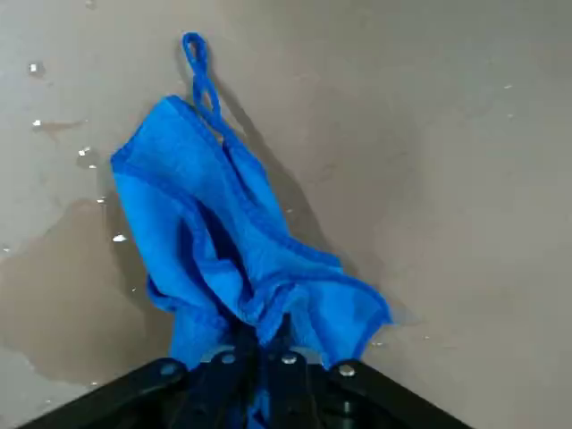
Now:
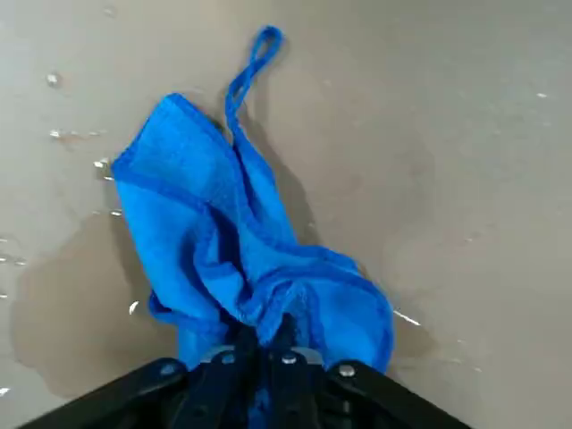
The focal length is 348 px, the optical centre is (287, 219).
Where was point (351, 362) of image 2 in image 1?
on the gripper
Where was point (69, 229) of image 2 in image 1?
[54, 216]
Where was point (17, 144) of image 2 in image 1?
out of view
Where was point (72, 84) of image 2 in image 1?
[55, 74]
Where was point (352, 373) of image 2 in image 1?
on the gripper
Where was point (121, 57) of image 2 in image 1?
[103, 48]
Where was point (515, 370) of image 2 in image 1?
[480, 345]
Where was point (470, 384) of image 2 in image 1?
[440, 359]
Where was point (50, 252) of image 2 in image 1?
[36, 239]
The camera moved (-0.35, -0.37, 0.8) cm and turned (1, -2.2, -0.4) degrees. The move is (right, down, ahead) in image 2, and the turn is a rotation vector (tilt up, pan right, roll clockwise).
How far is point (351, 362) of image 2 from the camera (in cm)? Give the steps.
In image 1: it moves with the camera, so can't triangulate
Depth ≈ 10.8 cm
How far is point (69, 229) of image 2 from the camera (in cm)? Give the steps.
In image 1: (54, 216)
Lens distortion: small
Without the rotation = (54, 216) rotated by (-1, 2.2, 0.4) degrees = (73, 221)
Shift in y = 221 − 229 = -8 px, too small to triangulate
Depth ≈ 15.5 cm
